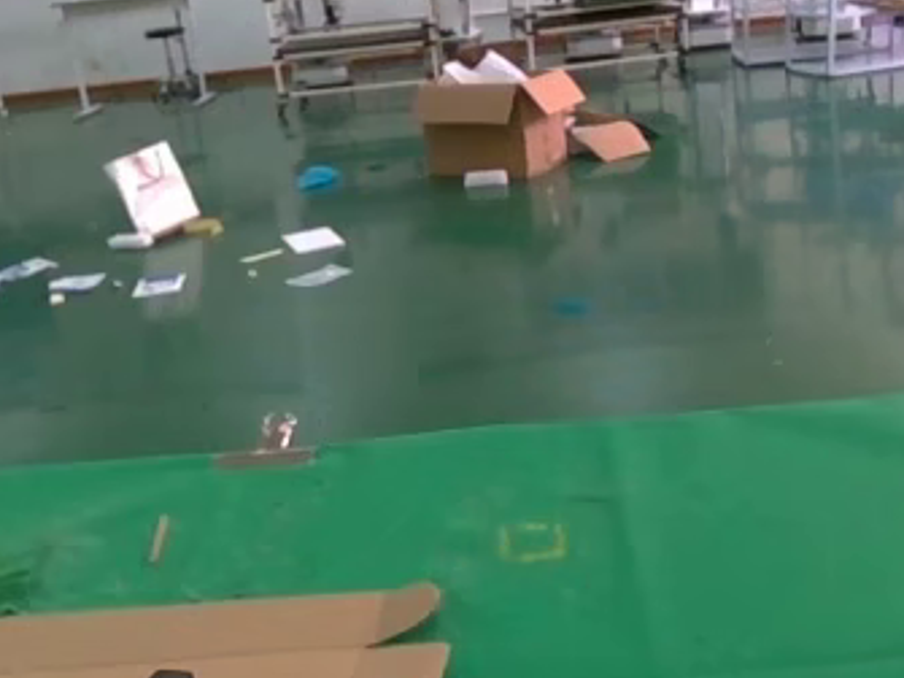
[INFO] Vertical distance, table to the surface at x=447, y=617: 0.0in
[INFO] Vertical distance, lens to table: 13.3in
